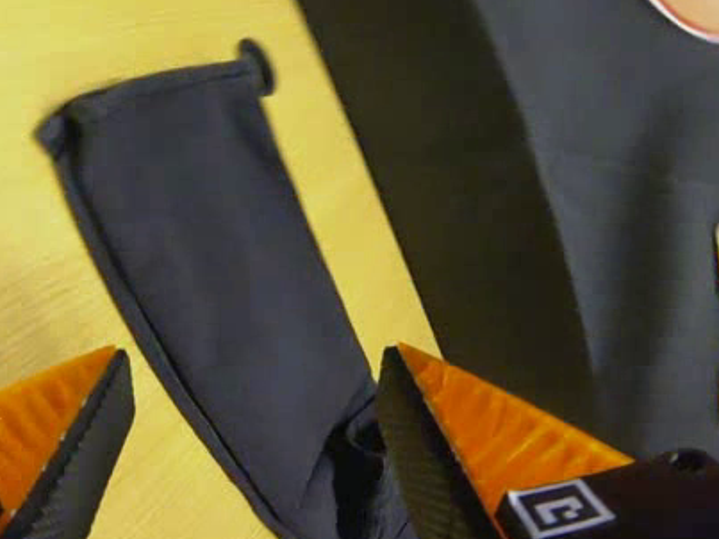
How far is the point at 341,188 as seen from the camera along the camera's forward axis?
55.9 centimetres

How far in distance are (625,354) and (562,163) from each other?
0.281 meters

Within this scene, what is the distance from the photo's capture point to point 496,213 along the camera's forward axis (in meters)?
0.576

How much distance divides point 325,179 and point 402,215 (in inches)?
5.00

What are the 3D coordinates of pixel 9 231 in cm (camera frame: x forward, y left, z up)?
(21.3, 14.9, 1.2)

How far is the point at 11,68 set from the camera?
0.215 m

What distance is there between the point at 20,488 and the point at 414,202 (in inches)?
21.92

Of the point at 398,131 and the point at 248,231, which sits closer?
the point at 248,231

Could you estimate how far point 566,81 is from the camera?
1.570 ft

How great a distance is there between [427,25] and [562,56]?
13.3 cm

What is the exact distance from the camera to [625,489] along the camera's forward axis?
0.269 feet

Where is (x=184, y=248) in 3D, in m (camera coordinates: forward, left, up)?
(0.315, 0.099, 0.011)

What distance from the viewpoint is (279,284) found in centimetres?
39.4

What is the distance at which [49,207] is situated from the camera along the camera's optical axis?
23.5 centimetres

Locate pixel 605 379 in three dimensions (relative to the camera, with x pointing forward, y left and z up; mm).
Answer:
(653, -302, -168)

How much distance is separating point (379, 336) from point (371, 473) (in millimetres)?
183

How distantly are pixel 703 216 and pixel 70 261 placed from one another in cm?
56.4

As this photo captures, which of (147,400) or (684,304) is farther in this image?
(684,304)

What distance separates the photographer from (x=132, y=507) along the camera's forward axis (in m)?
0.256

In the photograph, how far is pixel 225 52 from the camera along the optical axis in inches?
15.82

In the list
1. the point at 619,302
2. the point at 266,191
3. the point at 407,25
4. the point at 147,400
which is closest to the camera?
the point at 147,400

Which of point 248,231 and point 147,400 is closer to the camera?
point 147,400

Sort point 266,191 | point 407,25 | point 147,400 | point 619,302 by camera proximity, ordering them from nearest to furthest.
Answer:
point 147,400
point 266,191
point 407,25
point 619,302
